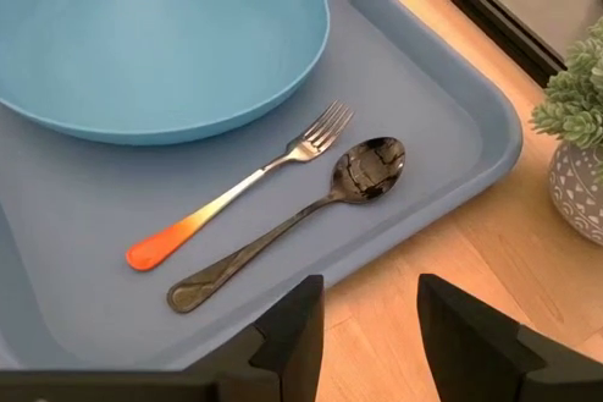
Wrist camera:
(1) To grab the fork at pixel (x=149, y=252), should the operator jog the gripper to the left or right, as seen in the camera image?
A: right
B: left
Solution: B
(2) As seen from the camera, a string stretched from the fork at pixel (x=149, y=252) to the gripper would run in which direction, left or right?
A: left
B: right
Solution: B
